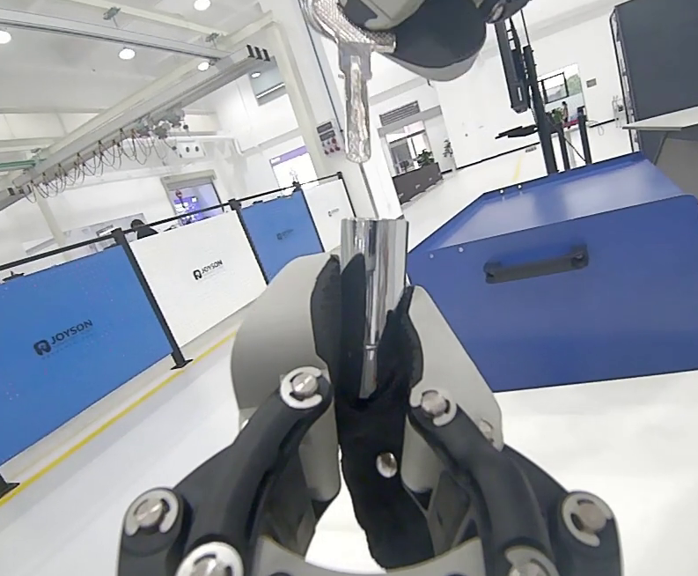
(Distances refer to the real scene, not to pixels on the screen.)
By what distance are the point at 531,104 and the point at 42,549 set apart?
3.296m

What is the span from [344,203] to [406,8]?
674.2cm

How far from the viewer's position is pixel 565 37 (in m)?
5.888

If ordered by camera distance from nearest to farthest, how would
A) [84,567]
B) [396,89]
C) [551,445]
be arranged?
[551,445], [84,567], [396,89]

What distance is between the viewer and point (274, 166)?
22.685ft

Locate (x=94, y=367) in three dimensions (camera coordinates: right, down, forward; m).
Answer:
(-1.883, 0.589, 3.149)

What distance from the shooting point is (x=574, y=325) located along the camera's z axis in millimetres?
586

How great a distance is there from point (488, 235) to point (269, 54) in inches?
244.64

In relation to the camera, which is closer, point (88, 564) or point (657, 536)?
point (657, 536)

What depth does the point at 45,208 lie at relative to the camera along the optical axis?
541.0 cm

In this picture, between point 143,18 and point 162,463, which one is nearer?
point 162,463

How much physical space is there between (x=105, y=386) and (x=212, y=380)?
2.900ft

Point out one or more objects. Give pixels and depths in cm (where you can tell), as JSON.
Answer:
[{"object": "lock", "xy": [375, 285], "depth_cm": 12.0}, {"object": "key", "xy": [354, 109]}]

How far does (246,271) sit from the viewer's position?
463.6 cm

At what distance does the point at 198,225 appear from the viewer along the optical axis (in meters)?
4.195

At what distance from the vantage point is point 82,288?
3197 millimetres

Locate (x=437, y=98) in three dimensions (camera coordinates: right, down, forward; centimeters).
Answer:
(157.5, -336.7, 741.6)

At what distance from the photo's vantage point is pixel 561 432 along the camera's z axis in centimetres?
48.3
